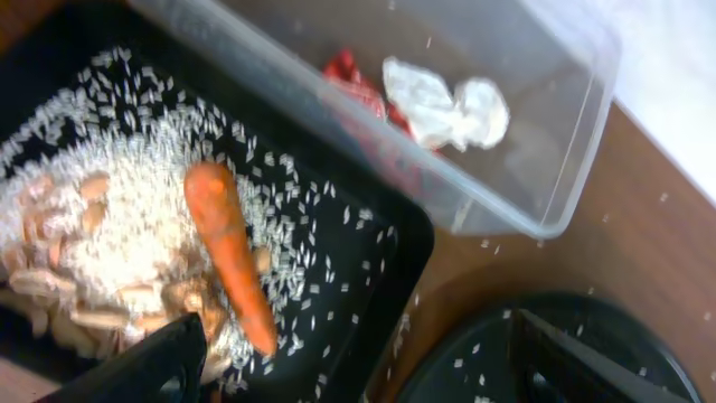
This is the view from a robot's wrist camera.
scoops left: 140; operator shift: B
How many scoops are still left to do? 140 scoops
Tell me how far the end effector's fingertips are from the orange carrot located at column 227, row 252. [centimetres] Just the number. 15.0
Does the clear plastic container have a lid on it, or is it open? The clear plastic container is open, with no lid on it.
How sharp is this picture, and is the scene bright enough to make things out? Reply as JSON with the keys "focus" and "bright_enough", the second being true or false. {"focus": "slightly blurry", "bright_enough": true}
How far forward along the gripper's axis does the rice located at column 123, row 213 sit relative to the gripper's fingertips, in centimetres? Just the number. 12.9
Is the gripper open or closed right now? The gripper is open, with its two dark fingers spread apart.
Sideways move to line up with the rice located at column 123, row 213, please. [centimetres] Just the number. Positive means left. 14.7
